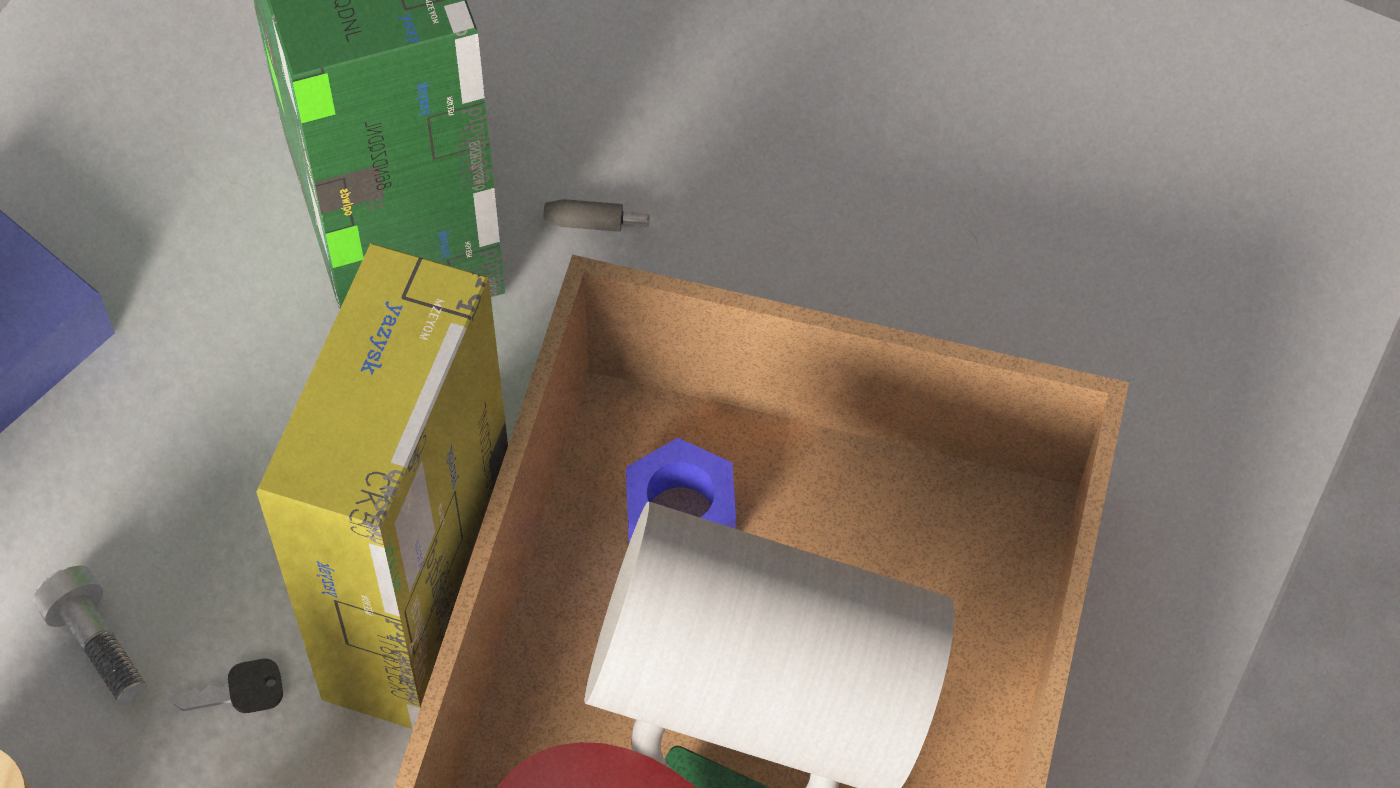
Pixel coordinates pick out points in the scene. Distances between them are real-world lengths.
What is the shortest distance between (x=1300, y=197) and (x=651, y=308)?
277 millimetres

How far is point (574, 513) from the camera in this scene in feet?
3.088

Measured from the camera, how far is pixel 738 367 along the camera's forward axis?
0.937 meters

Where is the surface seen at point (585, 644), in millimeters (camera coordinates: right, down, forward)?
(-41, 89, 916)

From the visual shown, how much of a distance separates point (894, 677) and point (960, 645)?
0.429 feet

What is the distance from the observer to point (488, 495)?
2.921 feet

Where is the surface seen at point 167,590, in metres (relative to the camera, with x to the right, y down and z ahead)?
(-0.192, 0.071, 0.928)

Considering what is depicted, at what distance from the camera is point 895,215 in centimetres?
100.8

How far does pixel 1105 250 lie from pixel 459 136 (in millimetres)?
268

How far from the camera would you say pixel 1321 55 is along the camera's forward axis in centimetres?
104.8

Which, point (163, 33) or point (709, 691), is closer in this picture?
point (709, 691)

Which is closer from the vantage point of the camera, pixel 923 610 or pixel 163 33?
pixel 923 610

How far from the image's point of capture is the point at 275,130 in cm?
102.4

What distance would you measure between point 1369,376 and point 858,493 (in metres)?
0.203

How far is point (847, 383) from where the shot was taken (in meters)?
0.927

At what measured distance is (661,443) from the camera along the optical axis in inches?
37.62

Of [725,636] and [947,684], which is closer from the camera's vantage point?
[725,636]

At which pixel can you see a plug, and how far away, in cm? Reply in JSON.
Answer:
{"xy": [592, 215], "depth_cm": 99.5}
